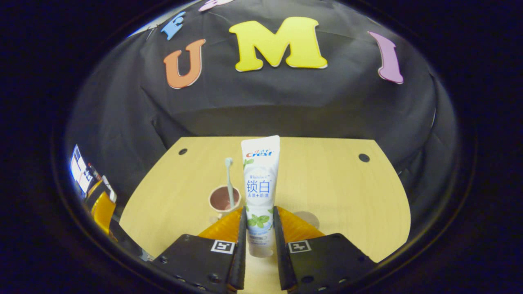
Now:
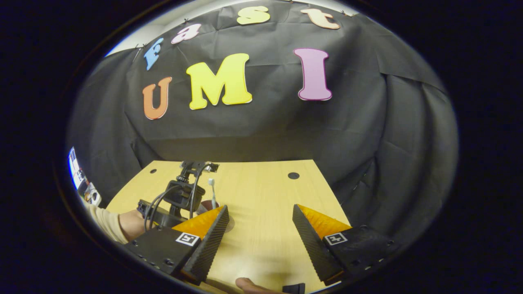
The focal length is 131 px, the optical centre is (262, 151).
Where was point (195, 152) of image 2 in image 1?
[240, 126]
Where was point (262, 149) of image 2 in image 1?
[331, 125]
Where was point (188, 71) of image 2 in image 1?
[231, 29]
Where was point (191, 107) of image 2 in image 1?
[238, 68]
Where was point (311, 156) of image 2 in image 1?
[373, 138]
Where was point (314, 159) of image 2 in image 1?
[376, 142]
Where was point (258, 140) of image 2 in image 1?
[330, 113]
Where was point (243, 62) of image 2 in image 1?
[312, 26]
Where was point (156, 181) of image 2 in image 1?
[189, 165]
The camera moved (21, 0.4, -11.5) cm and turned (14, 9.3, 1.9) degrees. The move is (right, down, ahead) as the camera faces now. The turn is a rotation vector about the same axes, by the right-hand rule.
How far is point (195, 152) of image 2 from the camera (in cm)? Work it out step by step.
In image 1: (240, 126)
Lens distortion: too large to triangulate
Estimated depth ≈ 70.3 cm
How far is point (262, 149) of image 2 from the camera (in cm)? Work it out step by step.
In image 1: (331, 125)
Lens distortion: too large to triangulate
Estimated depth ≈ 67.0 cm
